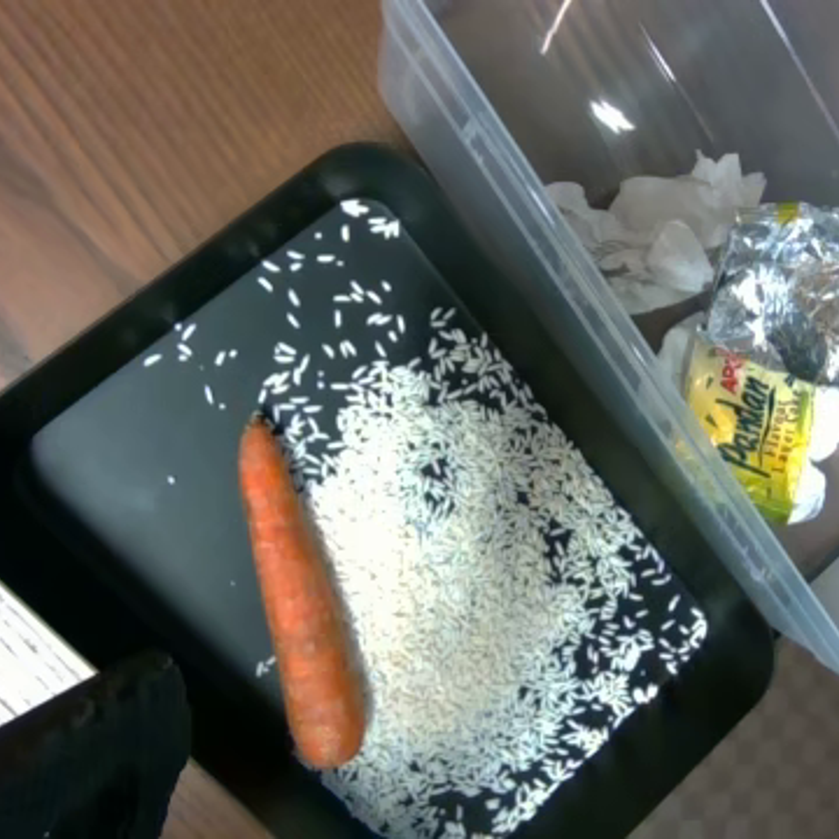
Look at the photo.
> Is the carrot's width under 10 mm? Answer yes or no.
no
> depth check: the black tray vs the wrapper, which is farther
the wrapper
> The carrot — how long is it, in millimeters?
approximately 129 mm
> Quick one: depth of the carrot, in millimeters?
approximately 272 mm
